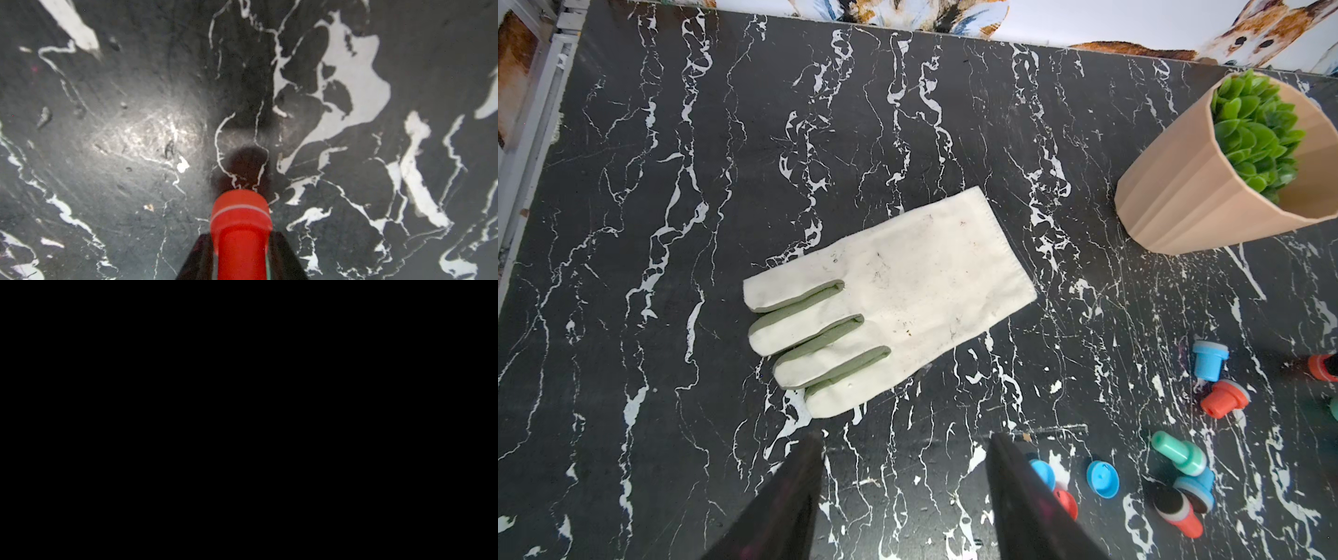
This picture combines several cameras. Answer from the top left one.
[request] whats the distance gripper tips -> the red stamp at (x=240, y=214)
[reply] 1.5 cm.
